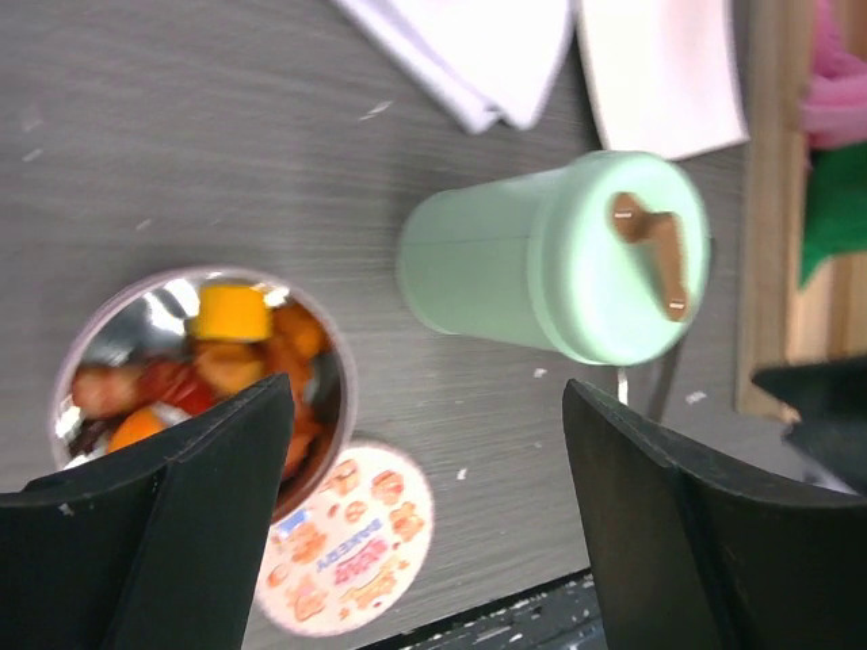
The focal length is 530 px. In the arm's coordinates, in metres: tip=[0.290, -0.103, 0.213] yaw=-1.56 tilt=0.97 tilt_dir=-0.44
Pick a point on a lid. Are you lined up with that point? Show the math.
Lid: at (344, 555)
Spot straight below the gripper: (267, 345)
Gap right in the picture ~ 0.056 m
Gap up in the picture ~ -0.144 m
Picture right, in the arm's axes = (cos(yaw), sin(yaw)) = (cos(-1.56), sin(-1.56)) = (0.011, -1.000)
Picture up, in the arm's axes = (-sin(yaw), cos(yaw)) = (1.000, 0.011)
Move = gap right * picture right + gap up * picture up = 0.056 * (0.011, -1.000) + (-0.144) * (1.000, 0.011) = (-0.143, -0.058) m
New position = tip + move = (0.290, -0.103) + (-0.143, -0.058) = (0.147, -0.161) m
Length of the move = sqrt((-0.143)**2 + (-0.058)**2) = 0.154 m
Lined up (within 0.02 m)? 0.154 >= 0.02, so no
